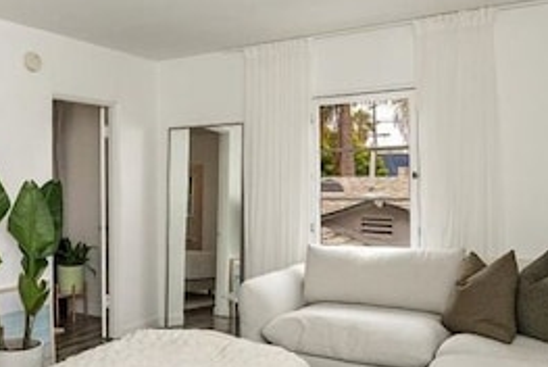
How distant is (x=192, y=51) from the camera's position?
5.26m

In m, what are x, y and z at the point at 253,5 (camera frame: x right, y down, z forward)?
(-0.17, -1.17, 3.97)

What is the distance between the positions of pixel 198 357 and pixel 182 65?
11.8ft

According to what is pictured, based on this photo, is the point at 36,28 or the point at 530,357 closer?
the point at 530,357

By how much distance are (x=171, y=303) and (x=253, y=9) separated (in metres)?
2.82

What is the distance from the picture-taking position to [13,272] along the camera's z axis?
4008mm

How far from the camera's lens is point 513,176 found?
4.44 m

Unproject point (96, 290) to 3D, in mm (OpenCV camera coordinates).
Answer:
(-1741, 1050, 5623)

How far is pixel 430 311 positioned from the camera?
4121 millimetres

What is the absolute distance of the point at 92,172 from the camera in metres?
5.54

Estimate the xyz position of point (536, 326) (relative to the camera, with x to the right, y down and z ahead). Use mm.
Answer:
(1331, 754, 3575)

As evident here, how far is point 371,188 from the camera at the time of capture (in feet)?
16.0

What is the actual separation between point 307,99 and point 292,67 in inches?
11.3

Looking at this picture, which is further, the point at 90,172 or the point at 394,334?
the point at 90,172

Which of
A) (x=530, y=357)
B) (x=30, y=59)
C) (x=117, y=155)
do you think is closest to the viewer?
(x=530, y=357)

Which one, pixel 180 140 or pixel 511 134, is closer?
pixel 511 134

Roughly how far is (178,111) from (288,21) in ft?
5.15

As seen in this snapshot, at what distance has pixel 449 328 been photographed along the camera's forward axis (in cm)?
385

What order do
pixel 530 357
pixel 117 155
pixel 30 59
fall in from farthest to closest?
pixel 117 155, pixel 30 59, pixel 530 357

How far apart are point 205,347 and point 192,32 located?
8.99ft

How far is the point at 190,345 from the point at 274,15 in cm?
252

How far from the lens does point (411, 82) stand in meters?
4.69

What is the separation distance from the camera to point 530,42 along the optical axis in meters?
4.40
